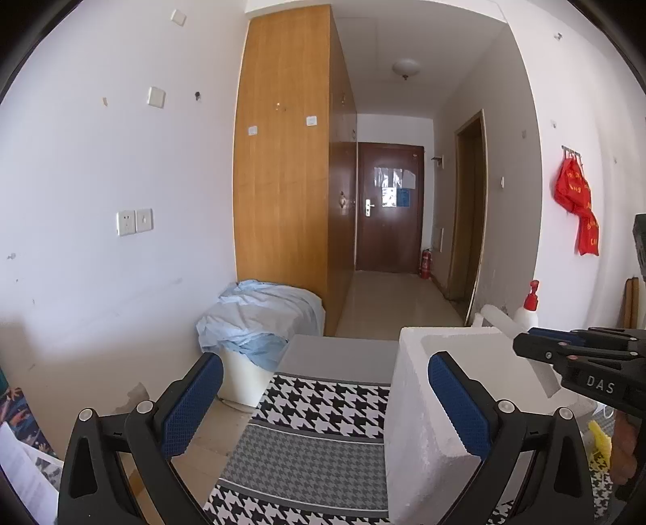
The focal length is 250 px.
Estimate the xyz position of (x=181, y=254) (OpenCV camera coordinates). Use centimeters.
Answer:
(-65.7, -12.2, 100.5)

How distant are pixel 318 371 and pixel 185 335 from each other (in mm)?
904

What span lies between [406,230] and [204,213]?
315.5 cm

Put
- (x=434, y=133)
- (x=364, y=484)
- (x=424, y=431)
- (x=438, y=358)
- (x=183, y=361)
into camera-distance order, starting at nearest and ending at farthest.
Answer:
(x=438, y=358) → (x=424, y=431) → (x=364, y=484) → (x=183, y=361) → (x=434, y=133)

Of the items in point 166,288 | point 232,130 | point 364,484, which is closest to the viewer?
point 364,484

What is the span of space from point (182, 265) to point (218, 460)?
92.4 centimetres

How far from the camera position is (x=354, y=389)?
1.290 ft

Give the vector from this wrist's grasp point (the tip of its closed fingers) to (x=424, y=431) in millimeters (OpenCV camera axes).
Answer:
(71, 71, 12)

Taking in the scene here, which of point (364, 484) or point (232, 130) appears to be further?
point (232, 130)

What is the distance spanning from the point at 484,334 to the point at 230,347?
1.052 m

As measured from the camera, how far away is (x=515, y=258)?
1.302m

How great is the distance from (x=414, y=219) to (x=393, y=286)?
118.7 centimetres

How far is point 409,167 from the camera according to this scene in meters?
3.348

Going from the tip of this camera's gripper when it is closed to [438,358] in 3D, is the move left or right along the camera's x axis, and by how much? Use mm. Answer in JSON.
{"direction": "right", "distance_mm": 51}

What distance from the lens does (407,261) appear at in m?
3.769

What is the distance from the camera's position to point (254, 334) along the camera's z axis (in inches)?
41.11

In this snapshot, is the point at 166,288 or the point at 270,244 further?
the point at 270,244

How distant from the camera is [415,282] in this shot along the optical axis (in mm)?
3381

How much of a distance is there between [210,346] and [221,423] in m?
0.436

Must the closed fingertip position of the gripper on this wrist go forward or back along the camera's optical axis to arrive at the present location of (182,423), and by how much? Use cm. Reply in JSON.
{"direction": "back", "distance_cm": 6.3}

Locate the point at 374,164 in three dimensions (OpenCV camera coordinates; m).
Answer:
(0.752, -1.768, 3.432)

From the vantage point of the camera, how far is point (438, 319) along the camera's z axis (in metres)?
2.258

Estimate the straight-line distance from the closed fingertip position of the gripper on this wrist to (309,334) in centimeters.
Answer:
116.8

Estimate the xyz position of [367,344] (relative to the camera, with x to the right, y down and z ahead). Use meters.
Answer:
(0.094, 0.141, 0.538)

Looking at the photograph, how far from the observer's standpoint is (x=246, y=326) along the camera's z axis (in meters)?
1.088

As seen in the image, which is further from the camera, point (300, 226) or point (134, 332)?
point (300, 226)

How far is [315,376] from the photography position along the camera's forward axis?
42.6 cm
